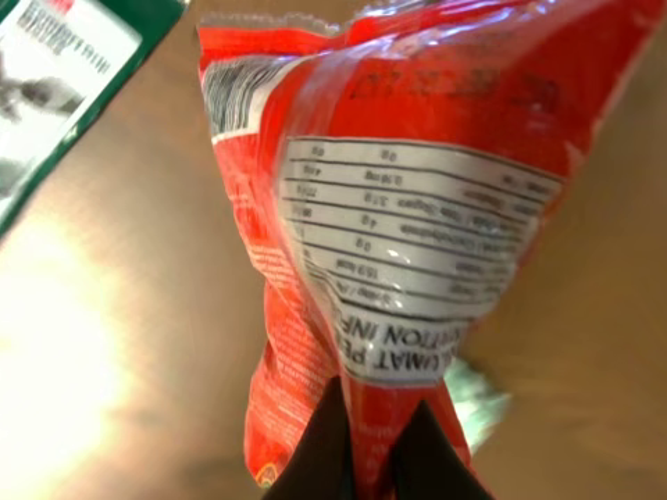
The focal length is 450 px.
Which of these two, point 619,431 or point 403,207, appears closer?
point 403,207

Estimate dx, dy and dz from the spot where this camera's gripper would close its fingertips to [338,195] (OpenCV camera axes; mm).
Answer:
(-5, -44, -19)

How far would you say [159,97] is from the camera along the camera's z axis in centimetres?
30.8

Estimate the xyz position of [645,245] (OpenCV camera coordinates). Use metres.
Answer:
(0.287, -0.004, 0.395)

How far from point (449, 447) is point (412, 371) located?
0.01 meters

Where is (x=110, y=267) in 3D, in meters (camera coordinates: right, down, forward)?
(-0.158, 0.012, 0.331)

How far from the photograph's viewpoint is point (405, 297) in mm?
70

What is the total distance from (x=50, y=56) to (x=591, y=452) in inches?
22.38

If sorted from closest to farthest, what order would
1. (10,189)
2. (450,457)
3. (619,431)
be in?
1. (450,457)
2. (10,189)
3. (619,431)

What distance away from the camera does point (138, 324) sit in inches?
13.53

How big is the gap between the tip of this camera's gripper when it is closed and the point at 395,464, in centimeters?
3.1

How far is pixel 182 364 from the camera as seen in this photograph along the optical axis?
357mm

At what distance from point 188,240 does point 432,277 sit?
0.29m

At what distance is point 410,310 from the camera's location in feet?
0.23

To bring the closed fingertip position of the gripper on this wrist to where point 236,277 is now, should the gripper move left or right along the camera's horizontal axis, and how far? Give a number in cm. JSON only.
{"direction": "left", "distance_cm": 7.8}

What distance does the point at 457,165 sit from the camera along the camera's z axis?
2.67 inches

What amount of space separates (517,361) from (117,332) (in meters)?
0.34

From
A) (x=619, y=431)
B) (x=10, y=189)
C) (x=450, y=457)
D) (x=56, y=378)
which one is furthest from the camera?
(x=619, y=431)

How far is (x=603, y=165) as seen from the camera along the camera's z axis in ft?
1.21

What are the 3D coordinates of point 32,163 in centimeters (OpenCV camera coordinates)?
(-19.0, -5.5, 29.7)

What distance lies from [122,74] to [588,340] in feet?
1.45

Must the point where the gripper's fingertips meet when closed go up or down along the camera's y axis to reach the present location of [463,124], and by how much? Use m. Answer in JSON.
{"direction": "up", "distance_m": 0.054}

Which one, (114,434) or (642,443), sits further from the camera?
(642,443)

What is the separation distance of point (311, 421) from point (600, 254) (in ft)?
1.31

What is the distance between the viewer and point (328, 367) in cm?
10.8

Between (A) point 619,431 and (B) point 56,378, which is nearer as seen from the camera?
(B) point 56,378

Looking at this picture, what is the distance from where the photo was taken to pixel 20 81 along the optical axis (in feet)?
0.92
